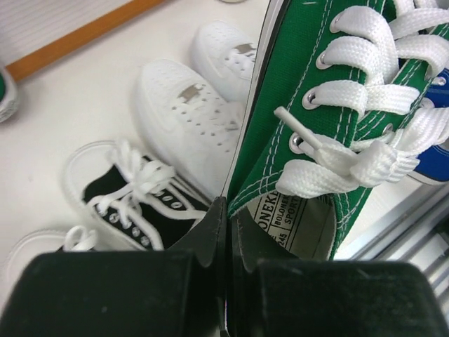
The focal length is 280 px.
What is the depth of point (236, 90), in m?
0.319
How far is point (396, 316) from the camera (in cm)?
2.9
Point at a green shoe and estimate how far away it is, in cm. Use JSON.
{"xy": [353, 64], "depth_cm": 10.9}
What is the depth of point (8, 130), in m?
0.329
